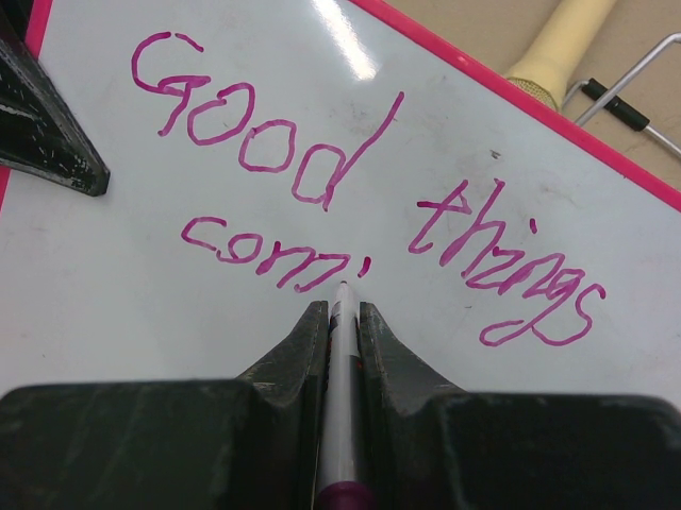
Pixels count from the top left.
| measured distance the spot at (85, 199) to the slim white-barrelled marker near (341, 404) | 15.3 cm |
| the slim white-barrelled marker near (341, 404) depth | 8.9 cm |
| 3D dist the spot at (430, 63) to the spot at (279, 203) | 7.5 cm |
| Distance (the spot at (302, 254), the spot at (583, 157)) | 11.0 cm |
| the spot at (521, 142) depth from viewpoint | 14.7 cm |
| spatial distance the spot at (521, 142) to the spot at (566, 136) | 1.5 cm |
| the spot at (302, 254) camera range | 17.3 cm |
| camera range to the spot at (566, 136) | 14.4 cm |
